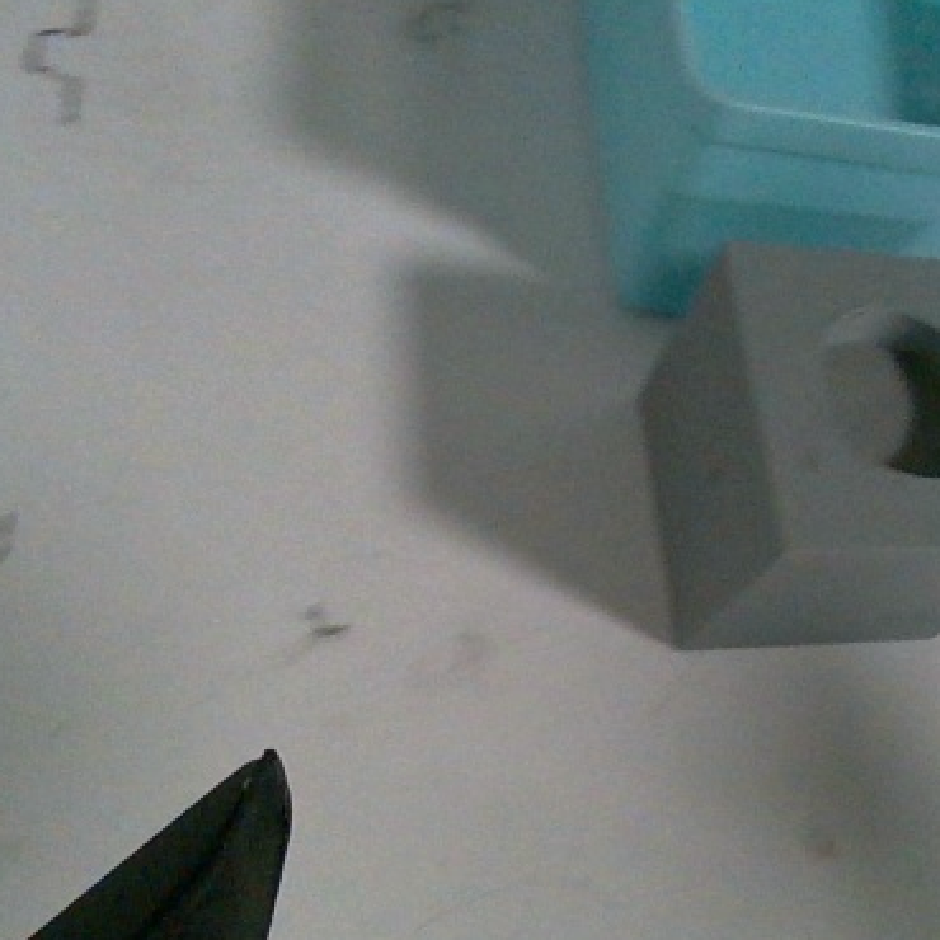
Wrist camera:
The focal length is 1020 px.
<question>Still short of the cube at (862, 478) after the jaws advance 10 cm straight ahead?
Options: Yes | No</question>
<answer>Yes</answer>
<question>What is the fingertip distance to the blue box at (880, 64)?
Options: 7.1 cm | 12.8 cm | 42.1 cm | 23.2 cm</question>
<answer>42.1 cm</answer>
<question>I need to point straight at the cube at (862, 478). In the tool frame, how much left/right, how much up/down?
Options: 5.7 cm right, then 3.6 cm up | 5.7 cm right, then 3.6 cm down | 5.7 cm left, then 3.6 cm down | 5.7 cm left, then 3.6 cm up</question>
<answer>5.7 cm right, then 3.6 cm down</answer>
